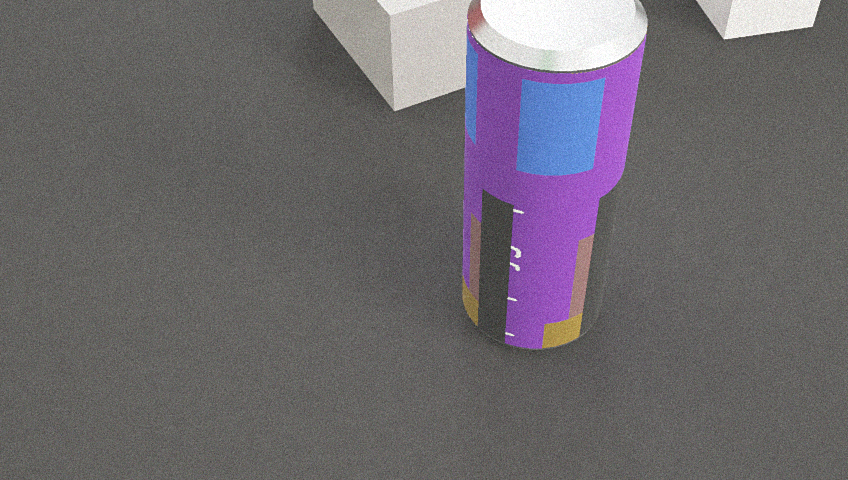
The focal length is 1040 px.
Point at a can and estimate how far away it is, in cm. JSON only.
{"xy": [545, 161], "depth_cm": 31.3}
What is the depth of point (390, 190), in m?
0.45
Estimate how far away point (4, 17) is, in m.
0.54
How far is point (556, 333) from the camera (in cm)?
37.4
